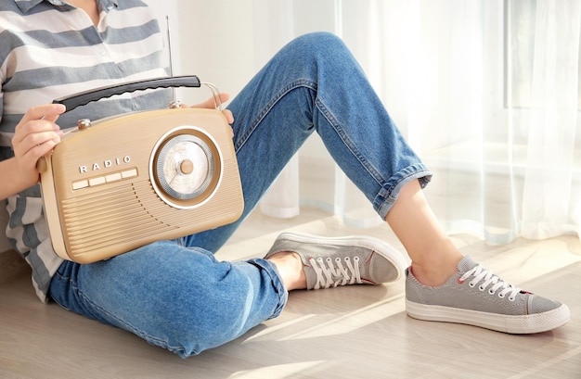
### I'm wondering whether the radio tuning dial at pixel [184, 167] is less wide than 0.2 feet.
Nope

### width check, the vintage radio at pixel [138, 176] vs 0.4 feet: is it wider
Yep

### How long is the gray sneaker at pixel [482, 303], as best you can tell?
Approx. 0.8 feet

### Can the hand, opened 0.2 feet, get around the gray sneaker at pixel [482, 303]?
Nope

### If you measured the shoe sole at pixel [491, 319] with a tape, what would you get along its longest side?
Approx. 0.8 feet

